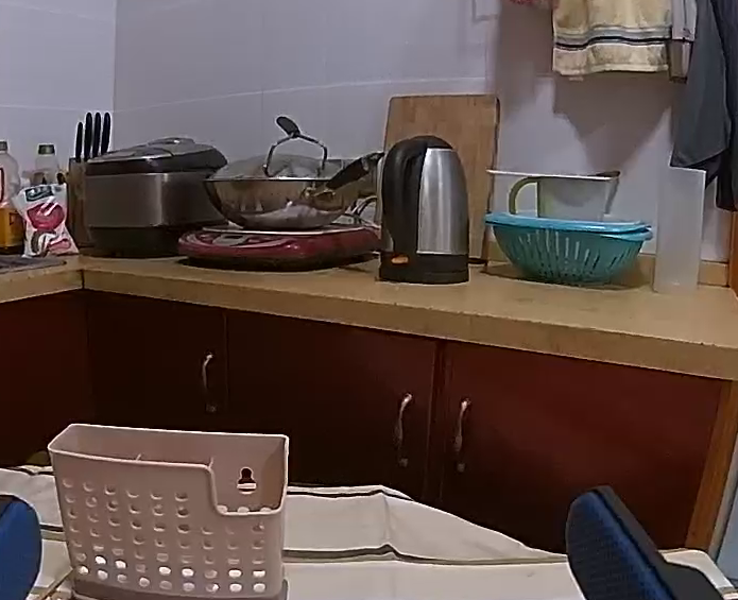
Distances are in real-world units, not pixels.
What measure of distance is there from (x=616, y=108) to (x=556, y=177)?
26.6 centimetres

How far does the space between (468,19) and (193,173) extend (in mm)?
686

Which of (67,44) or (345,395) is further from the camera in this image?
(67,44)

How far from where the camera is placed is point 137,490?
1.479 feet

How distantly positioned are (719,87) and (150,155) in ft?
3.675

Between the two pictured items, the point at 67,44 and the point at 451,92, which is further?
the point at 67,44

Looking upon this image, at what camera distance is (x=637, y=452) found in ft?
2.440

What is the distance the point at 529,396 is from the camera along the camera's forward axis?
800 mm

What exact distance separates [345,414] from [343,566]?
1.205 ft

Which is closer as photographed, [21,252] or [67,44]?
[21,252]

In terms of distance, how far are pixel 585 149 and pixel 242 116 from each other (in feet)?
2.869

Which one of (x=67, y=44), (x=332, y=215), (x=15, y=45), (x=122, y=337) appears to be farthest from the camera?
(x=67, y=44)

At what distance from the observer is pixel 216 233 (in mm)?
1201

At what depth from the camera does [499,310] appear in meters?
0.840

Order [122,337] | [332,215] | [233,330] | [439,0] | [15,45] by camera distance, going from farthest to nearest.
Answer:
[15,45]
[439,0]
[332,215]
[122,337]
[233,330]

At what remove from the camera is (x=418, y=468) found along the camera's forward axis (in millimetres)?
881

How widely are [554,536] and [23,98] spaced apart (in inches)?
65.44

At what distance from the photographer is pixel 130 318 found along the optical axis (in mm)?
1117

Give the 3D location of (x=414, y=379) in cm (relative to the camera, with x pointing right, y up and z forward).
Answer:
(6.2, -10.6, 86.7)

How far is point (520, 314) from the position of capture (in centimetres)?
80.9

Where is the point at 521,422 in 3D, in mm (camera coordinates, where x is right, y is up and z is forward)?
(197, -154, 808)

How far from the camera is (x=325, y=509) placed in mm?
700

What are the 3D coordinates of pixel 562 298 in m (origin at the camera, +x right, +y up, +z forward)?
(0.284, 0.003, 0.929)
